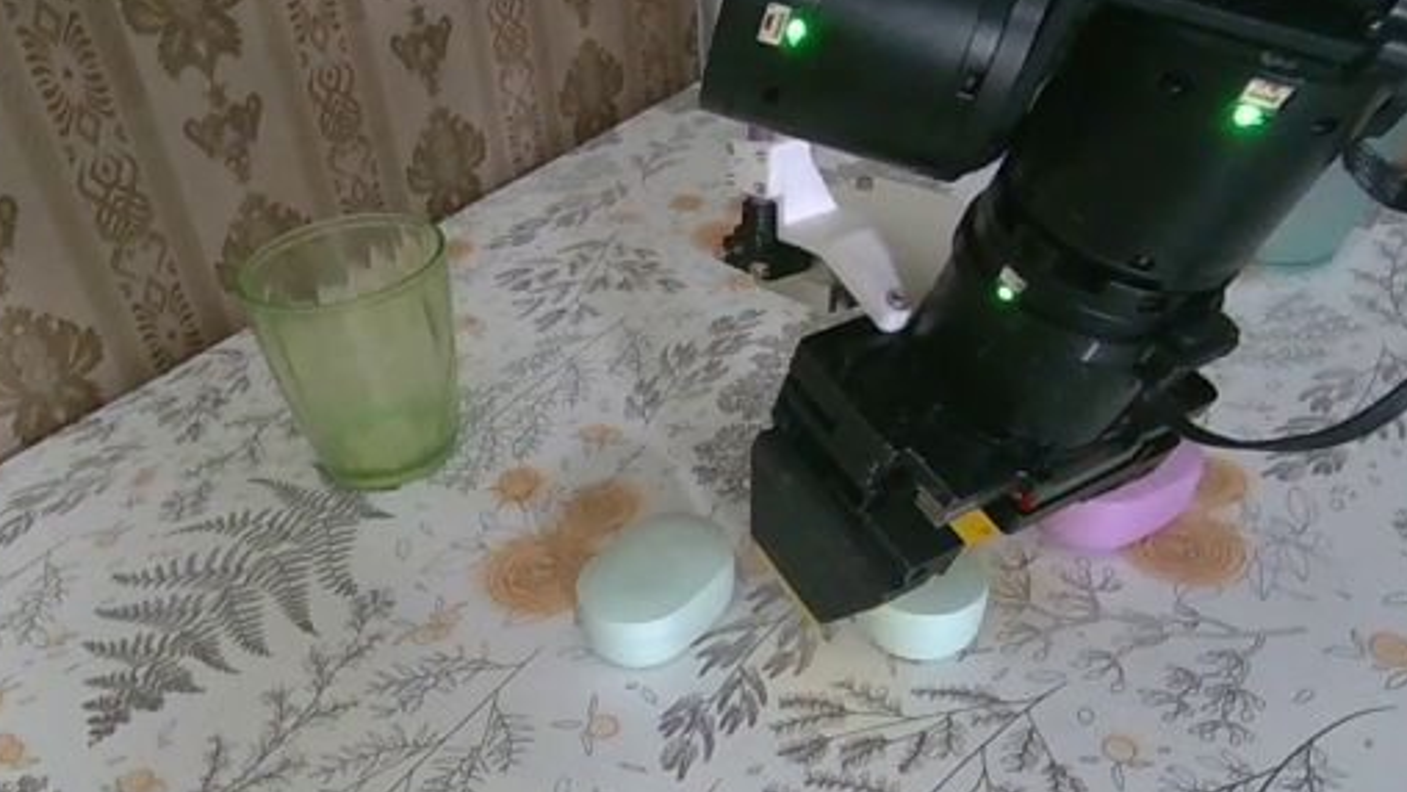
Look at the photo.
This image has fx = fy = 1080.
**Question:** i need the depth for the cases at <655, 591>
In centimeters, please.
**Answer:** 34.6

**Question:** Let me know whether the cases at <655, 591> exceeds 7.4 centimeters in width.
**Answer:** nope

